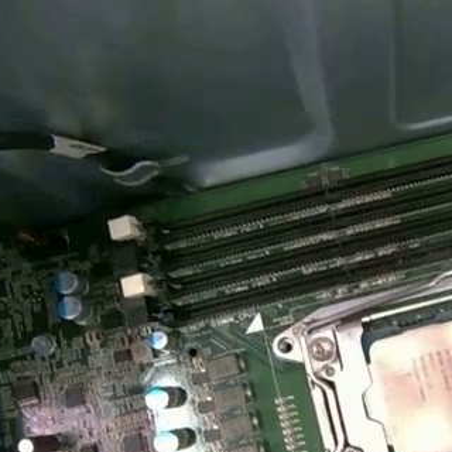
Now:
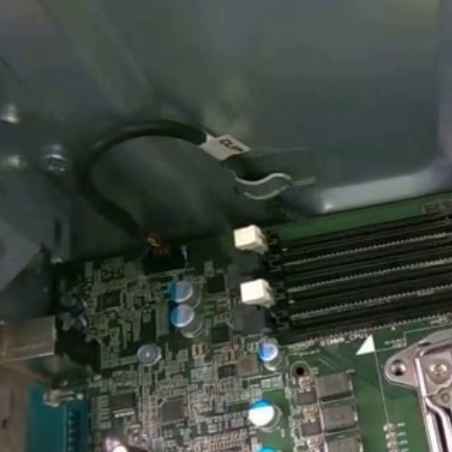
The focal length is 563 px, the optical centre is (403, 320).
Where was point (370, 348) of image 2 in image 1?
[259, 326]
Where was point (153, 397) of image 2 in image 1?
[54, 385]
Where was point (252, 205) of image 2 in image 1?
[126, 188]
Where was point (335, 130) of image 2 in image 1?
[195, 120]
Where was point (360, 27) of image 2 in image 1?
[192, 38]
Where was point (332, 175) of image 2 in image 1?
[205, 155]
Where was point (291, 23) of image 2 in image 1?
[114, 40]
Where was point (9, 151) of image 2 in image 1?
out of view
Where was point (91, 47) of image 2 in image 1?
out of view
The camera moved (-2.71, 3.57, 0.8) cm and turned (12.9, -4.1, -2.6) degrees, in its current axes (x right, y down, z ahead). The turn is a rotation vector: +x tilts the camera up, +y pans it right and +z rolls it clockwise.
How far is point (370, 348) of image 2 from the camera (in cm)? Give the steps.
Match in image 1: (259, 326)
Lens distortion: small
With the camera's turn undone = (259, 326) rotated by (-12.9, 4.1, 2.6) degrees = (295, 448)
Parallax in y = 448 - 348 = 100 px
Pixels from centre = 448 - 320 = 128 px
Depth = (focal length · move down - pixels from centre · move ahead) / parallax = (563 · 3.57 - 128 · 0.8) / 100 = (2009.91 - 102.4) / 100 = 1907.51 / 100 = 19.1 cm
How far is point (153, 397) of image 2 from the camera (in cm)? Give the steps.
Match in image 1: (54, 385)
Lens distortion: too large to triangulate
Estimated depth ≈ 18.4 cm
